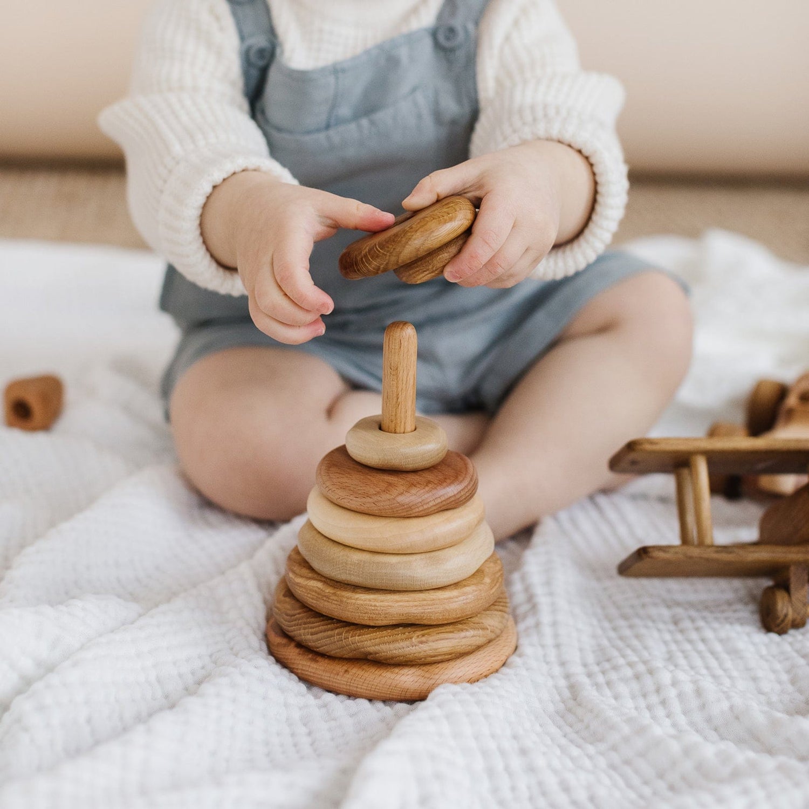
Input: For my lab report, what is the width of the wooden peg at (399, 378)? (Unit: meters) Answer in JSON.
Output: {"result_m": 0.014}
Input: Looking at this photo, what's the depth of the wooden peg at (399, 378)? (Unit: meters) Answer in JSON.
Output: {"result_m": 0.549}
